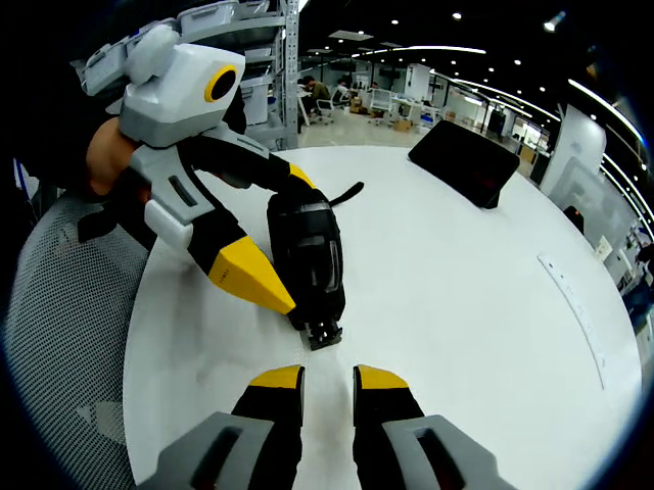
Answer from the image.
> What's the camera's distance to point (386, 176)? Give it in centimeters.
34.2 centimeters
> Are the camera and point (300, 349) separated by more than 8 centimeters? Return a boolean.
true
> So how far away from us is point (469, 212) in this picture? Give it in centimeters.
28.1 centimeters
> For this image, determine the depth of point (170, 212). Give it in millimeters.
82 millimeters
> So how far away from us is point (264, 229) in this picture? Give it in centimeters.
27.1 centimeters
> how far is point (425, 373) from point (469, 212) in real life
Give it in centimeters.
25.8 centimeters
